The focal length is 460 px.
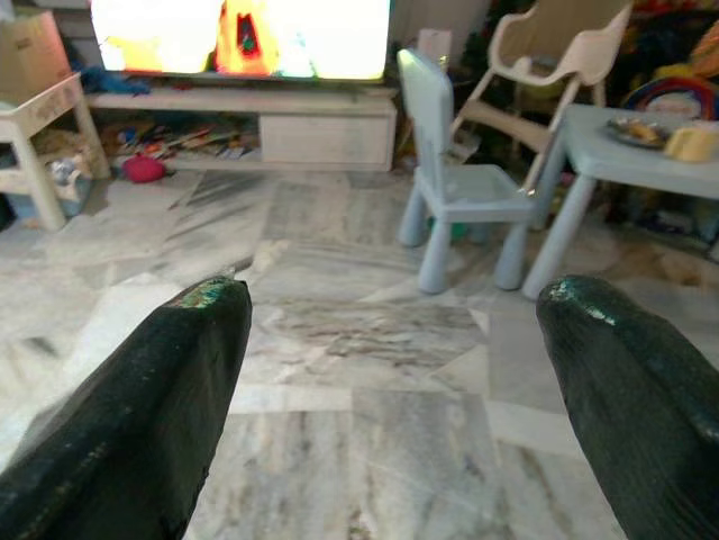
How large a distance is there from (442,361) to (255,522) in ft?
1.86

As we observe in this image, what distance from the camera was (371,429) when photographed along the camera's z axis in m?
1.00

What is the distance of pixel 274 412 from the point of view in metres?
1.02

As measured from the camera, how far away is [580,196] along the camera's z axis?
1.18m

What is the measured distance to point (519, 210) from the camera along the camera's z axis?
126.3cm

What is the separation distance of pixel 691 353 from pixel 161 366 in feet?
0.26

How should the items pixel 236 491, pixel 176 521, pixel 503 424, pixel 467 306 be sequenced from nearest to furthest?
pixel 176 521 → pixel 236 491 → pixel 503 424 → pixel 467 306

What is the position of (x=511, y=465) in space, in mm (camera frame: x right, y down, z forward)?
(315, 423, 955)

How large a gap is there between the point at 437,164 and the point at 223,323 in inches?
47.05

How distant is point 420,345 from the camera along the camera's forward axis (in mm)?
1203

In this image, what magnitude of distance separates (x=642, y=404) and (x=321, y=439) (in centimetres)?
98.2

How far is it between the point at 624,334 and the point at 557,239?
1283mm

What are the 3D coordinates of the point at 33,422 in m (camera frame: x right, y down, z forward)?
(-0.707, 0.338, 0.966)

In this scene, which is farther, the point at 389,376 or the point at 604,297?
the point at 389,376

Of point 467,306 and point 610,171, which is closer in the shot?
point 610,171

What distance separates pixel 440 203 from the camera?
4.104 feet

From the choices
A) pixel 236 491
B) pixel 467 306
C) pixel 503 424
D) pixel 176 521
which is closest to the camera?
pixel 176 521

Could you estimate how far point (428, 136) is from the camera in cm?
121.8

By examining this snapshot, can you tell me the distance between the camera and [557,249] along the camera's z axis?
126.2cm

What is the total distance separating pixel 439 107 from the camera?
107.1 centimetres

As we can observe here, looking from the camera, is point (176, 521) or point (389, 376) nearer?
point (176, 521)

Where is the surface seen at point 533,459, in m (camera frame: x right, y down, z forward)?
(0.365, 0.416, 0.967)
